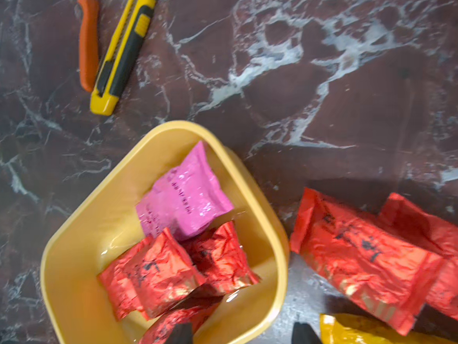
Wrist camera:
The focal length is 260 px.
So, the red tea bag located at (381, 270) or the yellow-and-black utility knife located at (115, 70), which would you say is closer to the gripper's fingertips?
the red tea bag

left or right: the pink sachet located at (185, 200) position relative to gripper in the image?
left

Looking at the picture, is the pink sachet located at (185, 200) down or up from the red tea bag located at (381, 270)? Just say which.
up

